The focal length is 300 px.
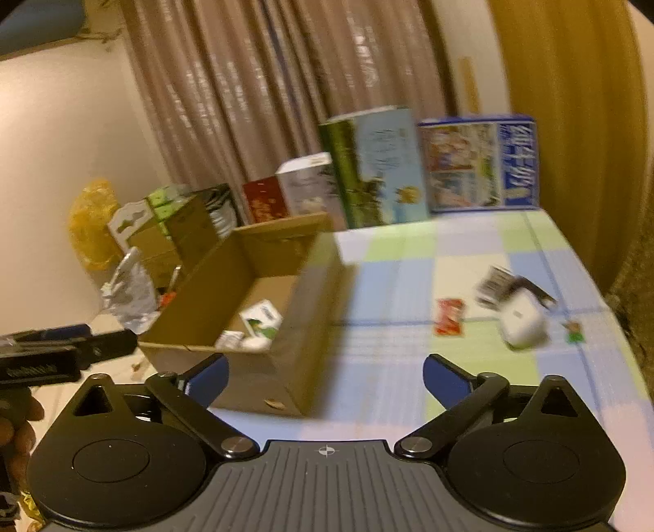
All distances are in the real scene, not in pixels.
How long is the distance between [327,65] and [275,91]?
325 millimetres

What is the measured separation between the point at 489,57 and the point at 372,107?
0.84 meters

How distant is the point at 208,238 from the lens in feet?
4.99

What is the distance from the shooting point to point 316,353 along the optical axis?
430 mm

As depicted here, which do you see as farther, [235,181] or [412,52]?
[235,181]

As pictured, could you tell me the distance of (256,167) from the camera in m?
1.70

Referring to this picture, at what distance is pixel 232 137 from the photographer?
1.61 meters

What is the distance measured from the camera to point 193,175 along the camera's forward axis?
74.18 inches

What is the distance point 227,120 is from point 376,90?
0.88 meters

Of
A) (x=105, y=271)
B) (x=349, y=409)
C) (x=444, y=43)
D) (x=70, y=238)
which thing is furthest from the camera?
(x=105, y=271)

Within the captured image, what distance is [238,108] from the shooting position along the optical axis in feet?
4.89

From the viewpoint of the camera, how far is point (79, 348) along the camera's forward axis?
0.463 feet

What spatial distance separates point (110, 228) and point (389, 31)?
68.05 inches

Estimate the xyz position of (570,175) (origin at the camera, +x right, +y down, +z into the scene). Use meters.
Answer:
(0.680, -0.300, 0.606)

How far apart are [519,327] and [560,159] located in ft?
1.97

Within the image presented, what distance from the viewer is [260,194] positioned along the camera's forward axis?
2.500ft

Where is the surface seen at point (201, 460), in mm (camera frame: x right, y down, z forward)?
(-25, 35, 49)

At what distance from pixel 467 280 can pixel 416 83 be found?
1280 millimetres

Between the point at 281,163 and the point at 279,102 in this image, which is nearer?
the point at 279,102

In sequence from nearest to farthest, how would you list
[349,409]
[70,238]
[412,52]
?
[349,409], [412,52], [70,238]

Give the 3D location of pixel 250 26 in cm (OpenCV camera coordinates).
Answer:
(-40.7, -138.5, 118.0)

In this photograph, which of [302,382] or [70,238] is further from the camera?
[70,238]

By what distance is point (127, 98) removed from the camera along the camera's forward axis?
60.06 inches
